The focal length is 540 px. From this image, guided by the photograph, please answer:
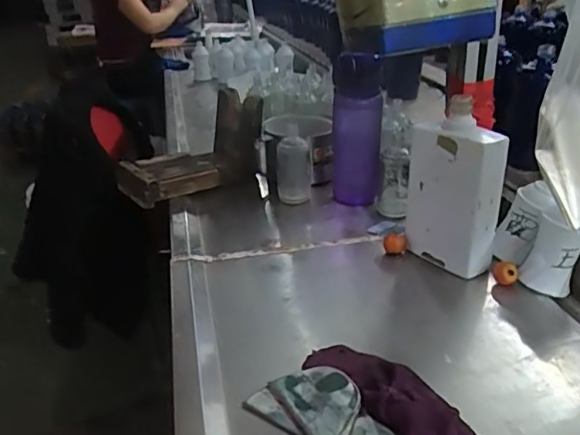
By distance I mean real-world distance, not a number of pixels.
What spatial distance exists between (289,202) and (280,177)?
0.139ft

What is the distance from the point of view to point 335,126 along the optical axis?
2.771 feet

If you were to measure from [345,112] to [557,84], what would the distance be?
0.404 m

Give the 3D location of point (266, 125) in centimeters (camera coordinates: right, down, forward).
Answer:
(-4.1, -16.2, 95.4)

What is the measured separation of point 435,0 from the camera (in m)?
0.565

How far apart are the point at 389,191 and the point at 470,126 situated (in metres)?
0.246

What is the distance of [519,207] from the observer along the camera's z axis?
26.02 inches

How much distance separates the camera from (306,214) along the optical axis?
86.8 cm

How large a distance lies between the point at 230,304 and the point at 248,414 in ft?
0.581

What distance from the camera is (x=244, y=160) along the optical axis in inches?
36.93

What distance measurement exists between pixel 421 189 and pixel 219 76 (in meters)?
1.206

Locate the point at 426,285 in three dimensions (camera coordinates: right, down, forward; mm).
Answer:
(166, 83, 656)

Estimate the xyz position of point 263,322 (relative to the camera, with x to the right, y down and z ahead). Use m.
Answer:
(-0.029, 0.114, 0.587)

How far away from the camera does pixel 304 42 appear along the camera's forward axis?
7.190ft

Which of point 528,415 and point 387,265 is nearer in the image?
point 528,415

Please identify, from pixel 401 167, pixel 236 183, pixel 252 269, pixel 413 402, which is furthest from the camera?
pixel 236 183

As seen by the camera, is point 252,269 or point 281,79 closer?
point 252,269

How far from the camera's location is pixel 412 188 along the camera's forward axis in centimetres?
68.3

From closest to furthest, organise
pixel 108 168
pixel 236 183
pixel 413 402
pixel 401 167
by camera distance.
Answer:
pixel 413 402, pixel 401 167, pixel 236 183, pixel 108 168

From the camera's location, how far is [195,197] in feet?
2.933

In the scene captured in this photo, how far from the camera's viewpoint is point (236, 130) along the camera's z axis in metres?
0.982

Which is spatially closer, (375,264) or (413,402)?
(413,402)

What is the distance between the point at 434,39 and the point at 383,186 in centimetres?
28.2
